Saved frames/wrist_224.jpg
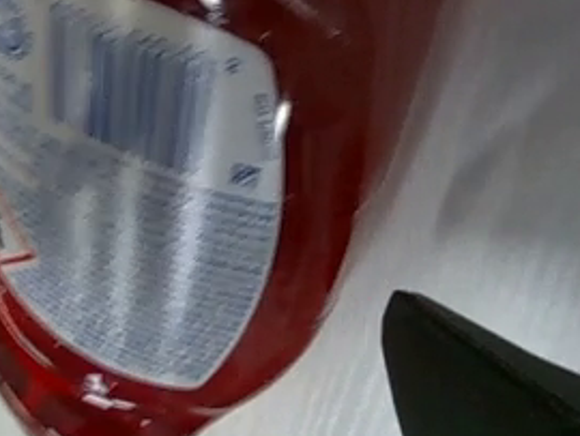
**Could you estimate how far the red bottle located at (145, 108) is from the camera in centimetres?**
12 centimeters.

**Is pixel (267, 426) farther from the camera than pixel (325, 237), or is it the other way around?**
Pixel (267, 426).

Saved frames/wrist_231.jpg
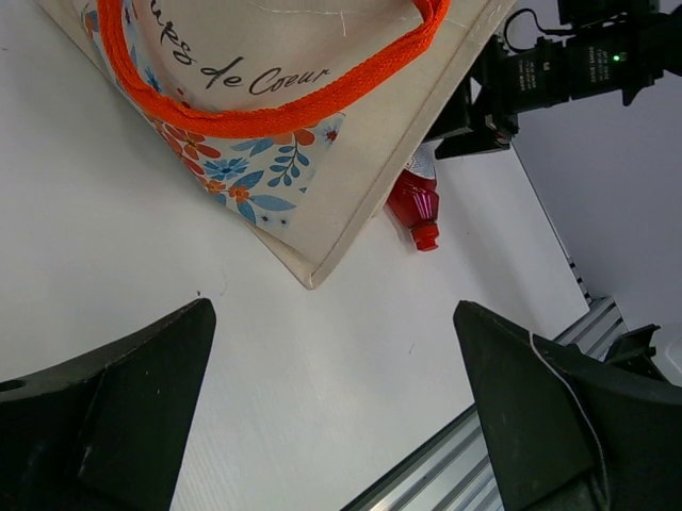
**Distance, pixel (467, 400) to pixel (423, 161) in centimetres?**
28 centimeters.

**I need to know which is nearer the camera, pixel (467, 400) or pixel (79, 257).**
Pixel (79, 257).

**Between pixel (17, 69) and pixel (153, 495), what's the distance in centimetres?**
35 centimeters.

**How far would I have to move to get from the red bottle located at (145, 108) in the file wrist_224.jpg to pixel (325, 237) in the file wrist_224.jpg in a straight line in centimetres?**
4 centimeters.

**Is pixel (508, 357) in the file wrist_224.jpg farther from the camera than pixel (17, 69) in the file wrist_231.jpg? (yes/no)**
No.

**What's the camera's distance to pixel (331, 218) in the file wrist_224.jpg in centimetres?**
13 centimeters.

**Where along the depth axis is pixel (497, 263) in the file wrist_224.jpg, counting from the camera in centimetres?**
17 centimeters.

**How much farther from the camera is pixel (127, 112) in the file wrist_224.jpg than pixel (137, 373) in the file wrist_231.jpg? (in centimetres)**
3 centimeters.

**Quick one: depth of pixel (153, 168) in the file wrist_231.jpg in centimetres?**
34 centimeters.

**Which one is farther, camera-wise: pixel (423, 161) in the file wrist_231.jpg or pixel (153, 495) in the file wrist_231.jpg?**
Pixel (423, 161) in the file wrist_231.jpg.

